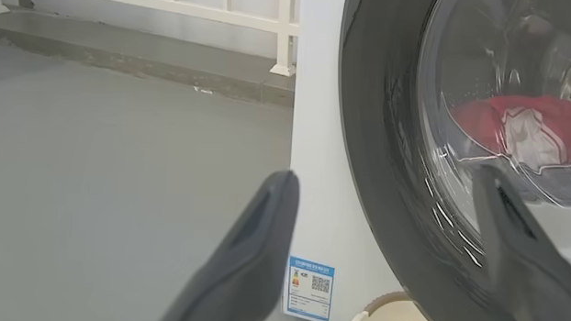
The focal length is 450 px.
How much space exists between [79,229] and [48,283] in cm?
12.7

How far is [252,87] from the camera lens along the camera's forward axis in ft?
4.173

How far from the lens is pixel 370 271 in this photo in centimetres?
58.6

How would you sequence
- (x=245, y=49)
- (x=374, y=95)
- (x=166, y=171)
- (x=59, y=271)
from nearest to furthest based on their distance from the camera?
(x=374, y=95)
(x=59, y=271)
(x=166, y=171)
(x=245, y=49)

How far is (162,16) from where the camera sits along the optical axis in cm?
138.0

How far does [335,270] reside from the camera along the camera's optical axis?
0.609 m

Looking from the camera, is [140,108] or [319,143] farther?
[140,108]

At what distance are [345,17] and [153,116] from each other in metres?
0.906

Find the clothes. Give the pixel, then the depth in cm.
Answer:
(528,123), 51.7 cm

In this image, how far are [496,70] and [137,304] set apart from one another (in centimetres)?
60.6

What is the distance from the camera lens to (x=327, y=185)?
1.815 feet

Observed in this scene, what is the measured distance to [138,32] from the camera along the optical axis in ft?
4.736

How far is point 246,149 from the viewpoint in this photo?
1128 mm

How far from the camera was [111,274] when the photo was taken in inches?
31.28

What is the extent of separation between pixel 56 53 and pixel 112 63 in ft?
0.720

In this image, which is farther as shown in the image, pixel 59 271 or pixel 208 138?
pixel 208 138

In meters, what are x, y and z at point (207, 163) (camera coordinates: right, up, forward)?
(-0.168, -0.004, 1.081)

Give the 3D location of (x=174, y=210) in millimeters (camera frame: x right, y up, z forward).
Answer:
(-202, -91, 937)
